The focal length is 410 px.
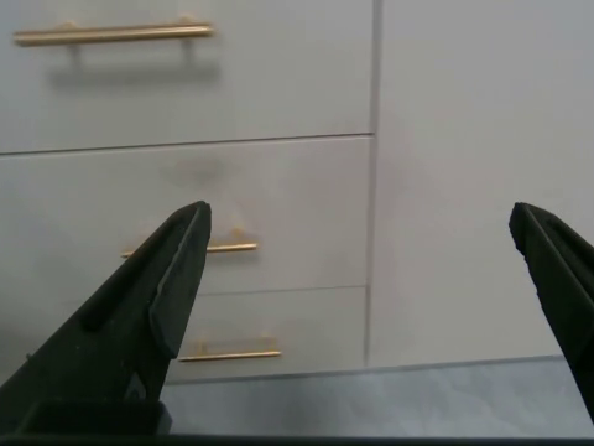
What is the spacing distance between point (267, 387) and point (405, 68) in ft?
2.097

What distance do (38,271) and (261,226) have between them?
0.288 metres

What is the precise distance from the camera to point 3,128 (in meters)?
0.377

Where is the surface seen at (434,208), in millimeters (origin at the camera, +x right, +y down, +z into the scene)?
(149, -15, 423)

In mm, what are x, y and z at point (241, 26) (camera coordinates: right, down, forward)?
(-41, -148, 307)

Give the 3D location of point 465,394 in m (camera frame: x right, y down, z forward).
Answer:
(0.306, 0.312, 0.701)

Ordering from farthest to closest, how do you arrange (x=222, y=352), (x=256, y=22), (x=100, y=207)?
(x=222, y=352), (x=100, y=207), (x=256, y=22)

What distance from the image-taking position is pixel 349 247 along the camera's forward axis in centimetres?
46.5

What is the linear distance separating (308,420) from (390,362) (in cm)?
19.1

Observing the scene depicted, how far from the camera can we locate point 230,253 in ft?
1.563

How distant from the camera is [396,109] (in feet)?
1.137

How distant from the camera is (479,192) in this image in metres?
0.405

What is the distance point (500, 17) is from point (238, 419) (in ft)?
2.382

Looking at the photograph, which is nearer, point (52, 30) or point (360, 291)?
point (52, 30)

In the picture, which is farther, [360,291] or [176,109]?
[360,291]

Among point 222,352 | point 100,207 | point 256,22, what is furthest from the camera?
point 222,352

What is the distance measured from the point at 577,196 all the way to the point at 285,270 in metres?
0.339

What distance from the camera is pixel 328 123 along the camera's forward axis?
0.359m

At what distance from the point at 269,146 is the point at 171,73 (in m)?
0.100

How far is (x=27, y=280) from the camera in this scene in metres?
0.529

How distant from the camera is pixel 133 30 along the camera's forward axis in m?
0.297

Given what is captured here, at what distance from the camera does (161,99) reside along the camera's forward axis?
0.350 meters

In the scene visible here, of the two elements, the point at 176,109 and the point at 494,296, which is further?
the point at 494,296
